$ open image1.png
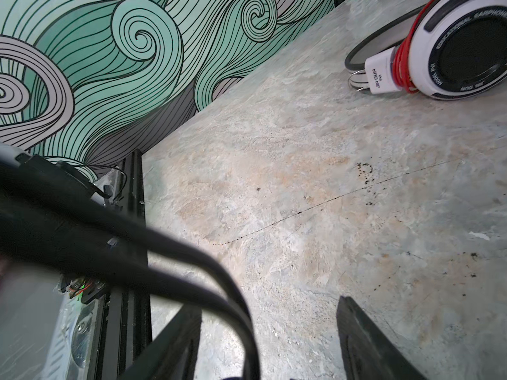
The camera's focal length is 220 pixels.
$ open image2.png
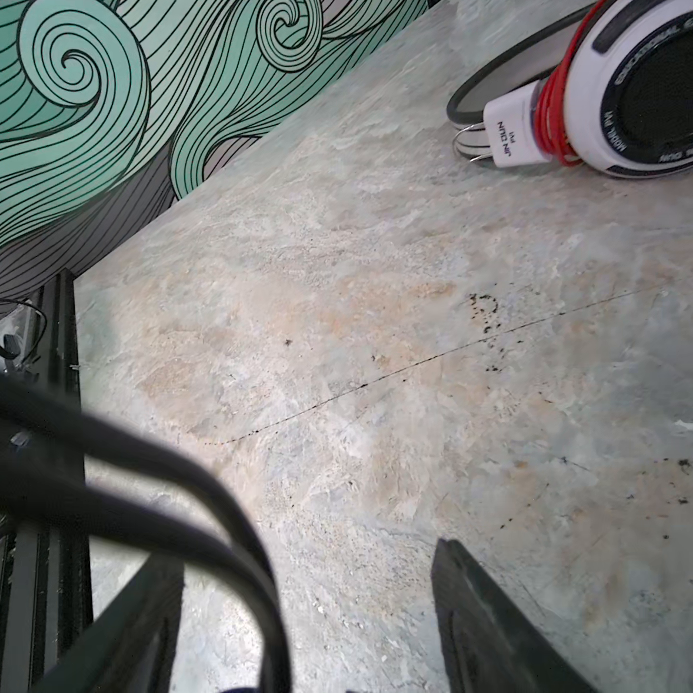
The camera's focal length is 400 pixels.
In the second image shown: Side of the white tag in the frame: right.
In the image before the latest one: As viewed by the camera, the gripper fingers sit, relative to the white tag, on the left.
